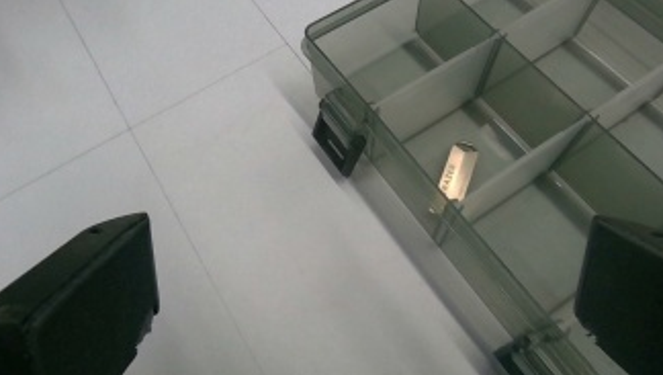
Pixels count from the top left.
Q: How far off is point [559, 222] from whoever took this picture?
A: 187 millimeters
Q: How far does the camera sit from point [567, 167]?
A: 187 millimeters
Q: What's the camera depth reading for point [451, 167]?
A: 196 millimeters
Q: Distance of point [197, 273] from the lens?
A: 188 millimeters
Q: Is it point [473, 214] or point [553, 48] that's closer to the camera?
A: point [473, 214]
Q: depth from camera for point [391, 212]
A: 194 millimeters
Q: Determine the distance from point [197, 273] to point [391, 212].
A: 88 millimeters
